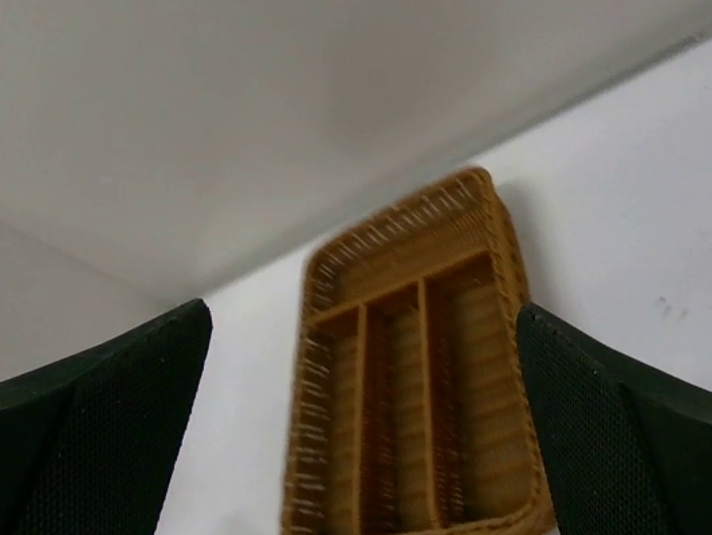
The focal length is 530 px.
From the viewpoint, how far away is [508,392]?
19.83 inches

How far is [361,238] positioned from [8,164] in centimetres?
54.2

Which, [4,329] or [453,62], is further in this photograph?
[4,329]

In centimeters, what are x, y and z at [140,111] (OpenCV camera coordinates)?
(-28.9, -20.9, 70.8)

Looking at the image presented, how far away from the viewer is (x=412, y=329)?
624mm

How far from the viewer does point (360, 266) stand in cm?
74.3

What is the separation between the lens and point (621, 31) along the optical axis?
58.4 centimetres

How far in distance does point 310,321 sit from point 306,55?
1.078ft

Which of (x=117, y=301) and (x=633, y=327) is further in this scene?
(x=117, y=301)

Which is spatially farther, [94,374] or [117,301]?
[117,301]

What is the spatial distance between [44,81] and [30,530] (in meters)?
0.74

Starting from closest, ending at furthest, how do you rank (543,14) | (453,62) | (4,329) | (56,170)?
(543,14) < (453,62) < (56,170) < (4,329)

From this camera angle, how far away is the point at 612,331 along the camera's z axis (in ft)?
1.54

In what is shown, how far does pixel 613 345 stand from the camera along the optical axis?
0.46 meters

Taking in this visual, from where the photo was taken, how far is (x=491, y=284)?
578 mm

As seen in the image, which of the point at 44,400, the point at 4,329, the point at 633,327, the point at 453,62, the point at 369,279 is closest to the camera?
the point at 44,400

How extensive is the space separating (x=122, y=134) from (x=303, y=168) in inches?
10.04

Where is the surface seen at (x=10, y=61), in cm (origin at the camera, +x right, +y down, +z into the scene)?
(-42.4, -25.4, 65.0)

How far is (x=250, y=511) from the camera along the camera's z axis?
0.67 m

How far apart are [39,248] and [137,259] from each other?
0.16m

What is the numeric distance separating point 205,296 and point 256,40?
1.837 feet

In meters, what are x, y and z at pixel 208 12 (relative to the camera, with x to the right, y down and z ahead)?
(-0.167, -0.289, 0.589)

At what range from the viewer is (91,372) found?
0.315 feet
